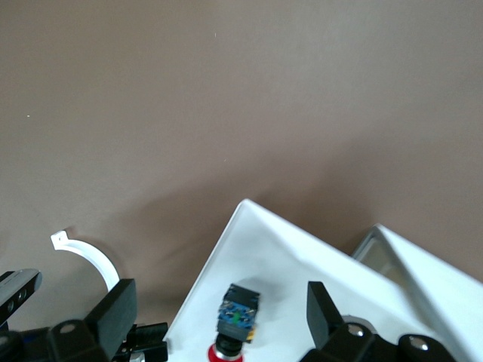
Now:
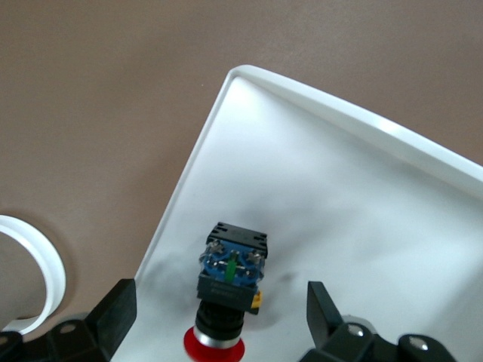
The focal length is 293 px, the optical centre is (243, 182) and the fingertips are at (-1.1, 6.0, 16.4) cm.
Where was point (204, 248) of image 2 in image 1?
[221, 302]
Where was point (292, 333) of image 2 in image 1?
[276, 351]
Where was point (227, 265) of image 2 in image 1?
[234, 314]
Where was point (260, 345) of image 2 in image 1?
[255, 358]
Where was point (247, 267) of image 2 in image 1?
[245, 317]
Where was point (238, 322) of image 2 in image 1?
[239, 346]
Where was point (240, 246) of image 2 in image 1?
[242, 306]
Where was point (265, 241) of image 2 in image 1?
[257, 301]
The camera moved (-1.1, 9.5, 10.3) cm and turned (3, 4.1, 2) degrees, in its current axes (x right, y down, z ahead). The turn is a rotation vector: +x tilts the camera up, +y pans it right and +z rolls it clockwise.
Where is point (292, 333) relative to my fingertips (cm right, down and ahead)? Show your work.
Same point in image 1: (276, 351)
Lens distortion: small
Without the rotation = (276, 351) rotated by (-3, -4.1, -2) degrees = (262, 370)
Parallax in y = 370 - 333 = 37 px
Pixels from centre = 370 - 182 = 188 px
Depth = (focal length × move down - pixels from centre × move ahead) / parallax = (293 × 9.5 - 188 × 10.3) / 37 = (2783.5 - 1936.4) / 37 = 847.1 / 37 = 22.9 cm
Right of the camera ≈ 3.8 cm
Down from the camera ≈ 12.0 cm
Offset = (right, down, depth) - fingertips = (3.8, 12.0, 22.9) - (-1.1, 6.0, 16.4) = (4.9, 6.0, 6.5) cm
Would the fingertips close on that exact spot? no
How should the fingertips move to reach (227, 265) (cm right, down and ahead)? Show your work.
Same point in image 1: (234, 314)
Lens distortion: small
Without the rotation = (234, 314) rotated by (-3, -4.1, -2) degrees = (217, 334)
Parallax in y = 334 - 265 = 69 px
Pixels from centre = 334 - 182 = 152 px
Depth = (focal length × move down - pixels from centre × move ahead) / parallax = (293 × 9.5 - 152 × 10.3) / 69 = (2783.5 - 1565.6) / 69 = 1217.9 / 69 = 17.7 cm
Right of the camera = (x - centre x) × depth / focal length = (227 - 243) × 17.7 / 293 = -1.0 cm
Down from the camera = (y - centre y) × depth / focal length = (265 - 182) × 17.7 / 293 = 5.0 cm
Offset = (right, down, depth) - fingertips = (-1.0, 5.0, 17.7) - (-1.1, 6.0, 16.4) = (0.1, -1.0, 1.3) cm
Would the fingertips close on that exact spot? maybe
